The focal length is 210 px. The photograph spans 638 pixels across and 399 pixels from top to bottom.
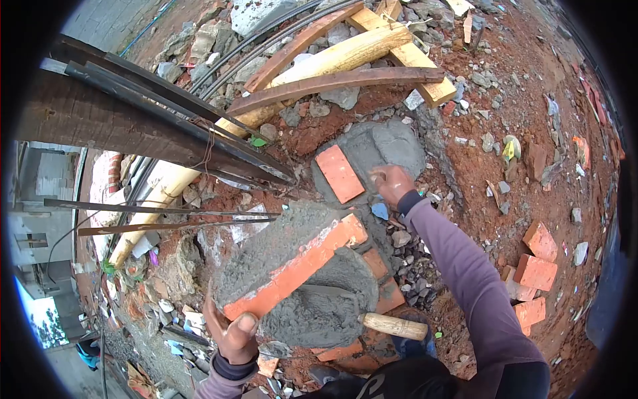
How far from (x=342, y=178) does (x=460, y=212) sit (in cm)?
36.6

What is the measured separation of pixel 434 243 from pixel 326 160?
1.228ft

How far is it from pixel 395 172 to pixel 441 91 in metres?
0.20

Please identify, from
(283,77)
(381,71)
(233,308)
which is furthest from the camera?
(283,77)

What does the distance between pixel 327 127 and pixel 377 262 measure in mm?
383

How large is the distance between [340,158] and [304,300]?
1.280ft

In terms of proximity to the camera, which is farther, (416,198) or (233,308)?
(416,198)

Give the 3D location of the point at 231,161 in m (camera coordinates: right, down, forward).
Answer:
(-0.120, -0.058, 0.250)

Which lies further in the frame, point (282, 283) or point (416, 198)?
point (416, 198)

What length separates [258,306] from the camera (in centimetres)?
17.6

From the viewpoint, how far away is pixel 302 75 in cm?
33.7

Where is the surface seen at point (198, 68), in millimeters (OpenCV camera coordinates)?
(-451, -500, 524)

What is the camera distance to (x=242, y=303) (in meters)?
0.17

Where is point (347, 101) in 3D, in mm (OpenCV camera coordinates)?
(65, -261, 468)

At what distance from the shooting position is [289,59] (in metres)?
0.34

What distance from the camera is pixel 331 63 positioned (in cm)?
32.6

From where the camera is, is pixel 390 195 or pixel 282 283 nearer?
pixel 282 283

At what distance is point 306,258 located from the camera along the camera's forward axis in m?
0.20

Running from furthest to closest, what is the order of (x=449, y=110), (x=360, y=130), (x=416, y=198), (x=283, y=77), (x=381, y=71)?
(x=360, y=130)
(x=449, y=110)
(x=416, y=198)
(x=283, y=77)
(x=381, y=71)

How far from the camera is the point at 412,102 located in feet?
1.63

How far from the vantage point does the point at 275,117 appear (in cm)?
54.7

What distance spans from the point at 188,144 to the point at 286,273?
0.16 metres

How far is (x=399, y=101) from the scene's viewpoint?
0.52 m
